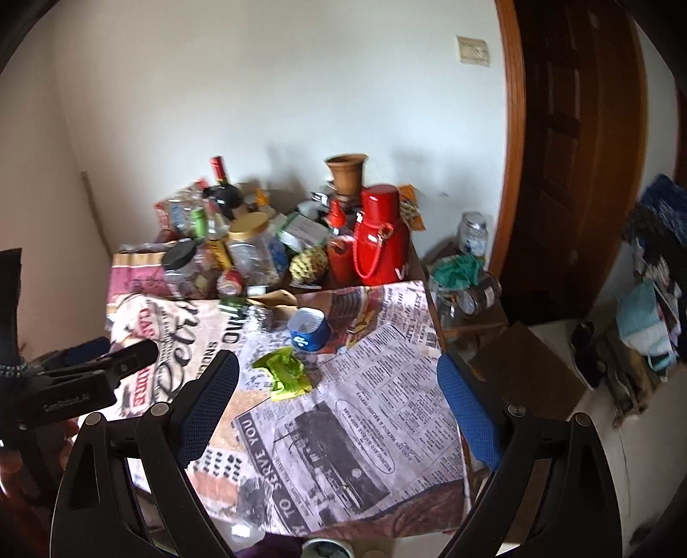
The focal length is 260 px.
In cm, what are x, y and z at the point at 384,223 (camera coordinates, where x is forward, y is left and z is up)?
(41.5, -7.9, 9.7)

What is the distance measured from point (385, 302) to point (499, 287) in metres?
0.461

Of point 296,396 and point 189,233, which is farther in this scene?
point 189,233

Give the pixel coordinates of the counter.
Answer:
[418,274]

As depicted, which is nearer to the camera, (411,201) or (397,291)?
(397,291)

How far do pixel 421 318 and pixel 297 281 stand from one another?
0.259 meters

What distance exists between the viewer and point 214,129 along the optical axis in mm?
602

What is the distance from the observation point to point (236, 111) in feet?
1.883

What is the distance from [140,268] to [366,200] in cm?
61.3

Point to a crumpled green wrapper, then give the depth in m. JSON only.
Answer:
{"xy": [285, 371], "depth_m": 0.386}

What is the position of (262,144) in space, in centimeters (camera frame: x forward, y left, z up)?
(64.2, 20.4, 39.0)

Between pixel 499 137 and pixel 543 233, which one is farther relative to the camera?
pixel 543 233

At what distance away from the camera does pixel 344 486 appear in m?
0.257

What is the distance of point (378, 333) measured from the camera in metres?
0.439

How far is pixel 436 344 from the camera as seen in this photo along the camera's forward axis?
0.401m

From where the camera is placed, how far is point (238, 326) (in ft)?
1.636

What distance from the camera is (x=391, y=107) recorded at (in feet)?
1.859

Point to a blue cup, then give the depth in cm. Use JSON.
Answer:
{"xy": [308, 329], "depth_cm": 41.7}

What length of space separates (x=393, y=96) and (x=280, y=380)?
0.691 meters

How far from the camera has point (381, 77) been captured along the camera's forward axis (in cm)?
51.3
